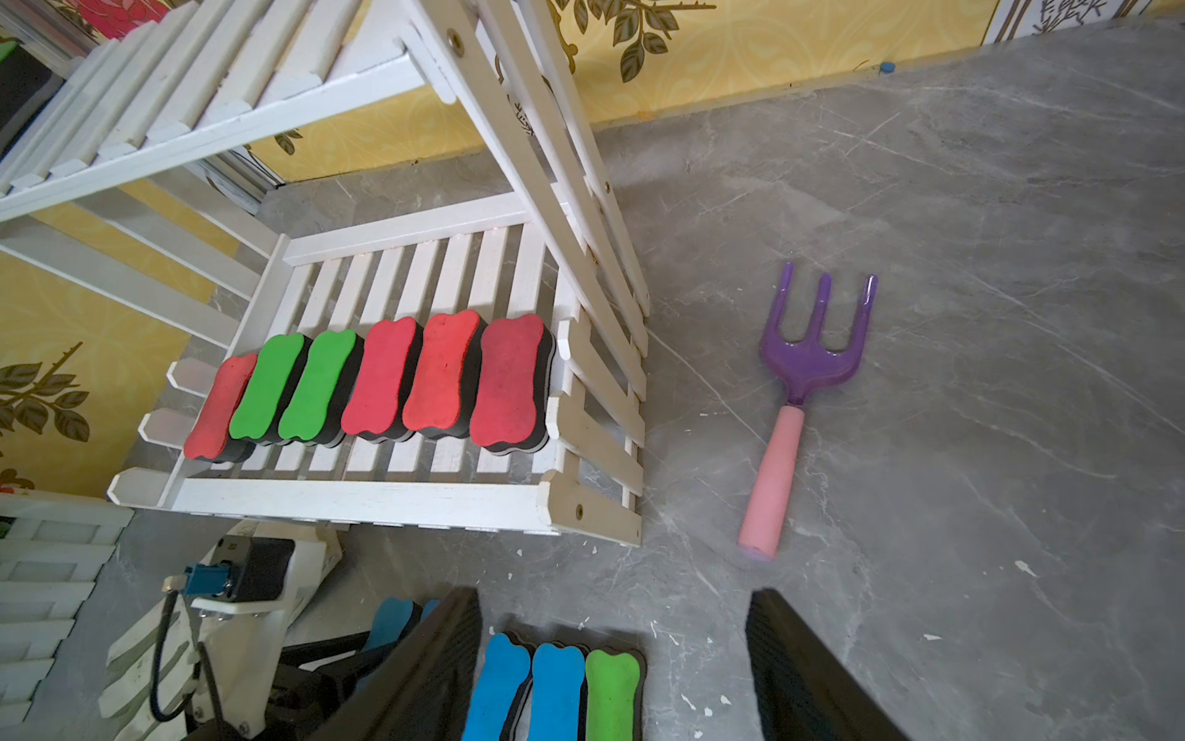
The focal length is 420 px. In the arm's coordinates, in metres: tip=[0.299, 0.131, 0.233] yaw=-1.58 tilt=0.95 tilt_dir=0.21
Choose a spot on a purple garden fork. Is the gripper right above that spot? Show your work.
Purple garden fork: at (810, 360)
Spot straight below the gripper: (701, 601)
Offset right in the image ≈ 0.099 m
Offset up in the image ≈ 0.158 m
Image right, in the arm's axes = (cos(yaw), sin(yaw)) = (cos(-1.58), sin(-1.58)) = (-0.009, -1.000)
Image up, in the arm's axes = (-sin(yaw), cos(yaw)) = (1.000, -0.009)
Move = offset right * image right + offset up * image up = 0.099 * (-0.009, -1.000) + 0.158 * (1.000, -0.009) = (0.157, -0.100) m
New position = tip + move = (0.299, 0.131) + (0.157, -0.100) = (0.456, 0.031) m
Distance to move = sqrt(0.157^2 + (-0.100)^2) = 0.186 m
Lined up (within 0.02 m)? 0.186 >= 0.02, so no
